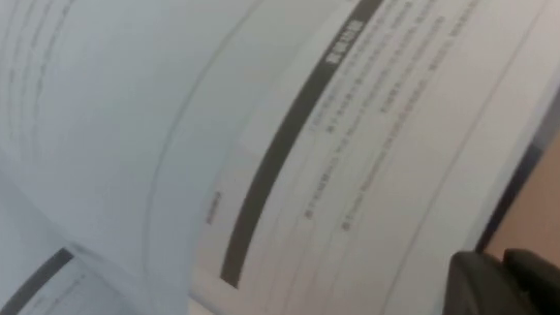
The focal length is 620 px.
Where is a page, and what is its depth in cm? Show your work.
Position in the image: (370, 167)
Endpoints: (295, 59), (515, 167)
Span in the image = sqrt((515 - 295)**2 + (167 - 59)**2) = 245 px
True span ~ 8.0 cm
Distance = focal length * true span / span in the image = 620 * 8.0 / 245 = 20.2 cm
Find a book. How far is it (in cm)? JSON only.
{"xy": [321, 81], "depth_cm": 21.0}
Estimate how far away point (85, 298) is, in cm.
23.0
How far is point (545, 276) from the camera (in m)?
0.099
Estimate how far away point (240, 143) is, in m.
0.212
